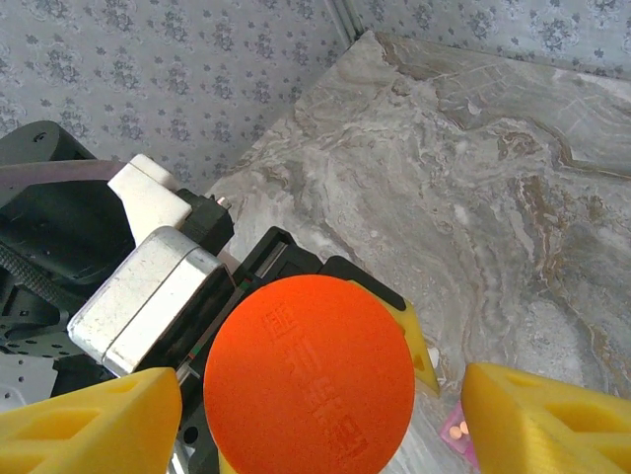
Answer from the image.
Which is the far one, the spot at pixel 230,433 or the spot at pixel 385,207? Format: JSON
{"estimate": "spot at pixel 385,207"}
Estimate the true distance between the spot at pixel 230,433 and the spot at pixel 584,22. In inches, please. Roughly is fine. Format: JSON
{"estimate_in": 24}
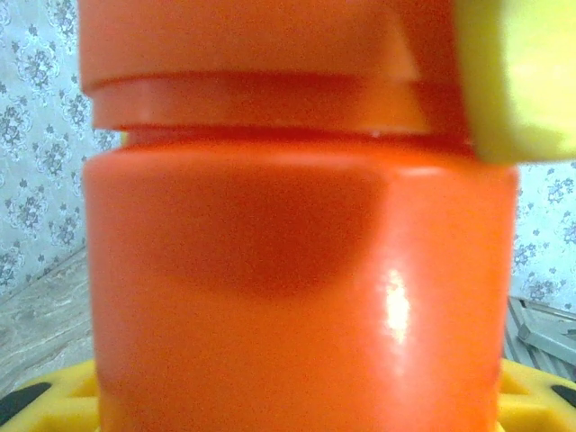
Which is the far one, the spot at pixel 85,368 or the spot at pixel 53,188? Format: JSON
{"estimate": "spot at pixel 53,188"}
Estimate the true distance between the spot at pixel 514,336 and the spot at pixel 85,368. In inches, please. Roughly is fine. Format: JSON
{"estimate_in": 27}
